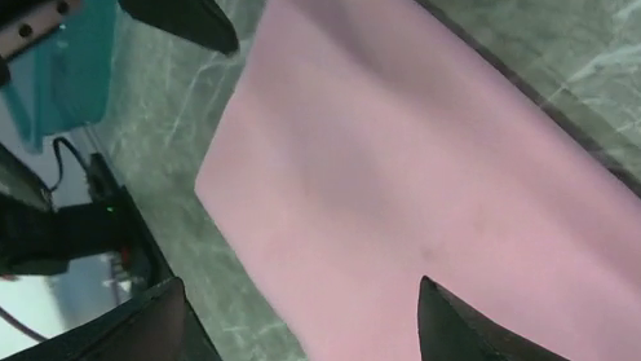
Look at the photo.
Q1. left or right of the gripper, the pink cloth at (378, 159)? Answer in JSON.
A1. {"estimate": "right"}

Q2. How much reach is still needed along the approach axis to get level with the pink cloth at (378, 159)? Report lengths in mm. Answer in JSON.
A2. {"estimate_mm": 105}

